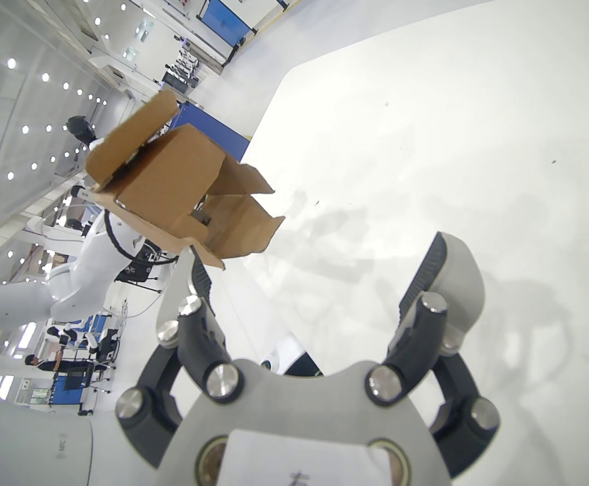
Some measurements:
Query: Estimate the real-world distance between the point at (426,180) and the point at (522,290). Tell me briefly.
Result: About 157 millimetres apart.
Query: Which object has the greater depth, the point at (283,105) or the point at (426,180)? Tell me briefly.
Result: The point at (283,105), I'd say.
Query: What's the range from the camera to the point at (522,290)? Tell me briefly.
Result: The camera is 189 millimetres from the point at (522,290).
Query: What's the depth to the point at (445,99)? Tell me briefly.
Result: Somewhere near 302 millimetres.
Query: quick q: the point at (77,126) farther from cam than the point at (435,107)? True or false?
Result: True.
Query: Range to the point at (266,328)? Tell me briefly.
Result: Somewhere near 1483 millimetres.
